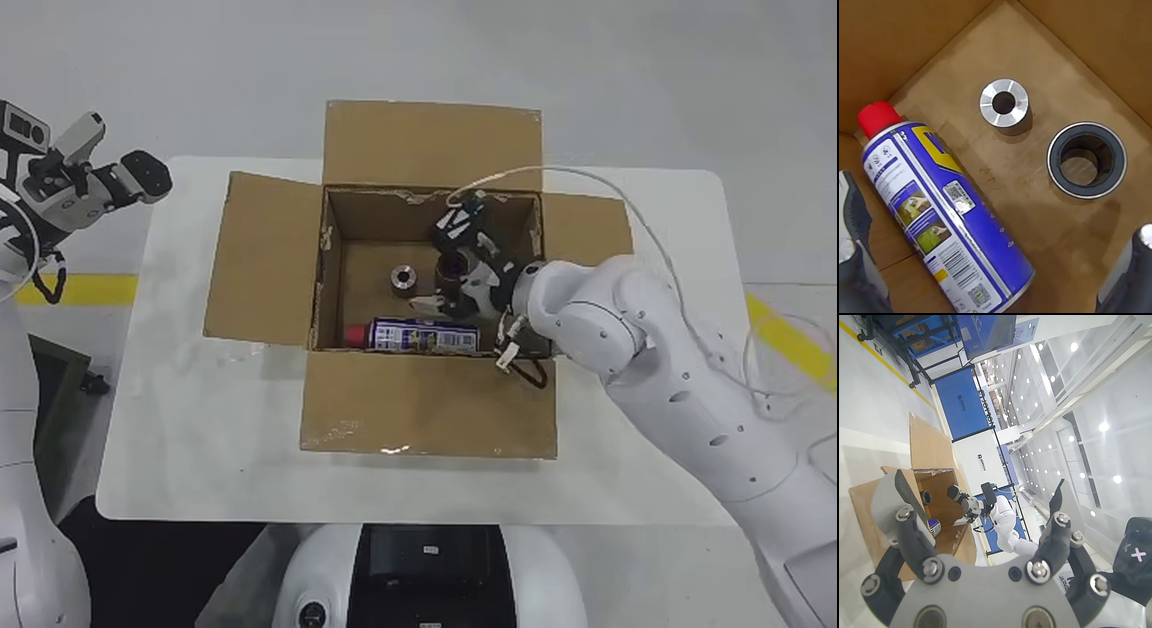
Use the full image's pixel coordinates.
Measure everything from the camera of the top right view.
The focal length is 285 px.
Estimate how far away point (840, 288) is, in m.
0.067
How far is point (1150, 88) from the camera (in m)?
0.201
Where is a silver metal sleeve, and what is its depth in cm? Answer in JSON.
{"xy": [1004, 104], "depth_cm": 23.0}
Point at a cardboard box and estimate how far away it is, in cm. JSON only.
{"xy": [1144, 47], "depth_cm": 17.1}
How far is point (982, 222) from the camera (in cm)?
20.8
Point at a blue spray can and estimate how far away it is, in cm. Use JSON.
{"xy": [944, 213], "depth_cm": 20.2}
